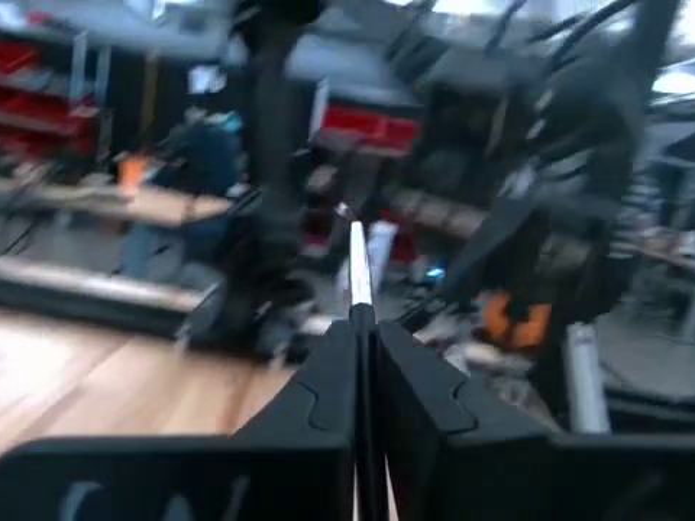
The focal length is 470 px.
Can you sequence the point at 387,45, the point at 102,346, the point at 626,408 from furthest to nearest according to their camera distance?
the point at 626,408 → the point at 102,346 → the point at 387,45

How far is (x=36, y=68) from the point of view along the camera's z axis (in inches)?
149.85

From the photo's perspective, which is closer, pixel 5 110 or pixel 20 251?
pixel 20 251

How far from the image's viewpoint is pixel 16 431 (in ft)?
1.051

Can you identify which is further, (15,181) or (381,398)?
(15,181)

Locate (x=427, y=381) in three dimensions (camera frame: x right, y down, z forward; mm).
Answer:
(13, 19, 75)

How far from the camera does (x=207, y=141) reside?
2426 millimetres

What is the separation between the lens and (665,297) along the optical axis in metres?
4.028

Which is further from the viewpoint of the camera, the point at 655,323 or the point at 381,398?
the point at 655,323

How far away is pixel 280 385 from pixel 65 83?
4425 mm

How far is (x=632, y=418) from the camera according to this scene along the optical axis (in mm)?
540

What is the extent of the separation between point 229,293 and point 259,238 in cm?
7.4

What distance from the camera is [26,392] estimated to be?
0.368 metres

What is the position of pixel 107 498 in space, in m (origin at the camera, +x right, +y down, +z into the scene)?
(-0.018, 0.018, 0.034)

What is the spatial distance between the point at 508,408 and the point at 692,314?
15.977ft

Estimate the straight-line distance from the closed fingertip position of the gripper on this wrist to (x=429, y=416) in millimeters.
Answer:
45

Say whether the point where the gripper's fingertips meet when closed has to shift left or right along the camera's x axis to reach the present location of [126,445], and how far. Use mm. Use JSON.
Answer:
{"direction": "left", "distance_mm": 21}

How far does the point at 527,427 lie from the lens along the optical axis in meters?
0.062

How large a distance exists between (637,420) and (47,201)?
1791mm

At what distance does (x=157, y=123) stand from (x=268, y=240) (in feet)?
13.055

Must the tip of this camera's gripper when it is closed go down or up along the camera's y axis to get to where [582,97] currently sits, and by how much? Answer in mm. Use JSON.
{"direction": "up", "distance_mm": 120}

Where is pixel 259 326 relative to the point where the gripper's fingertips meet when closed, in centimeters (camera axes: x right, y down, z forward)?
(-10.5, 5.5, 41.9)

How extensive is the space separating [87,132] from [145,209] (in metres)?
2.800

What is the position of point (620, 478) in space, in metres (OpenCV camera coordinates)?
(0.020, 0.016, 0.035)

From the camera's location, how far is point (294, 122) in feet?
1.624

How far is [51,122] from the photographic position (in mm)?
3840

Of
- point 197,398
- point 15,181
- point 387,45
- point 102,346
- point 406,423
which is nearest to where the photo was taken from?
point 406,423
